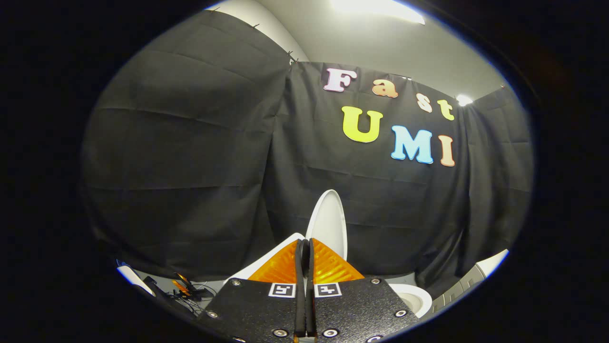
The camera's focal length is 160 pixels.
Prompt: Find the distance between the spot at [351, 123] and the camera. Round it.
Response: approx. 42in

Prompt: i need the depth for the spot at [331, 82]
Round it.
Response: approx. 43in

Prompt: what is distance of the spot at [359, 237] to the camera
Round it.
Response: approx. 40in

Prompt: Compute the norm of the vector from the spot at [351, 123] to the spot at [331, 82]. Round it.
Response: approx. 20in

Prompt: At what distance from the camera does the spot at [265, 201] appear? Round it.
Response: approx. 40in

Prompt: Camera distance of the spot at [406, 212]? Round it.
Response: approx. 39in

